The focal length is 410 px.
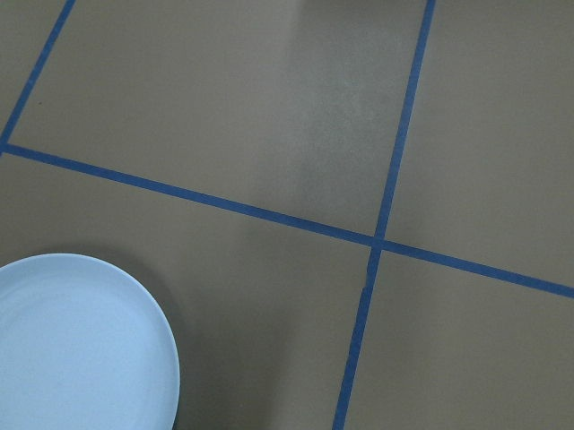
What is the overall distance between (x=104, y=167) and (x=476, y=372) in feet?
1.351

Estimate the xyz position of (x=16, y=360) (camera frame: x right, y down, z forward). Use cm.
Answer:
(-24.7, 13.4, 37.6)

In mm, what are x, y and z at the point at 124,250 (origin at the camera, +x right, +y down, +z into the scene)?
(-160, 36, 405)

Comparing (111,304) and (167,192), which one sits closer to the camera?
(111,304)

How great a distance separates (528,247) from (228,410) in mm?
326

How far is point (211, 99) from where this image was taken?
445 mm

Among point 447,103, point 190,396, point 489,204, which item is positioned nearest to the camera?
point 190,396

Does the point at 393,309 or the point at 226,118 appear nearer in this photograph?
the point at 393,309

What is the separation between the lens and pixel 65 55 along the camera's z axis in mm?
457

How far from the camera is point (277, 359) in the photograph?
38.1 centimetres

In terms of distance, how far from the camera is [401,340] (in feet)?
1.264

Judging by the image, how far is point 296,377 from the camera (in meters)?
0.377

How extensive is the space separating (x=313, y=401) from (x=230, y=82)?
0.332 metres

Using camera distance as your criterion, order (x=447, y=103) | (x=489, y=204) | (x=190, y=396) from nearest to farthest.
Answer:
(x=190, y=396) < (x=489, y=204) < (x=447, y=103)

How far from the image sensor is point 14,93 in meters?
0.446

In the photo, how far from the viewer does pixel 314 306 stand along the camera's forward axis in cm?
39.3

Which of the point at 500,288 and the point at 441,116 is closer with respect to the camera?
the point at 500,288

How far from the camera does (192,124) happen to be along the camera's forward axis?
0.438 meters

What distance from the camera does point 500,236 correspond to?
1.345 ft

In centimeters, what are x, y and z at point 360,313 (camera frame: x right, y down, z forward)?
(6.8, 9.4, 39.1)

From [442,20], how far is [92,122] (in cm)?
40.3

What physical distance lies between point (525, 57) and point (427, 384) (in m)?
0.366

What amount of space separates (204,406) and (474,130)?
383mm
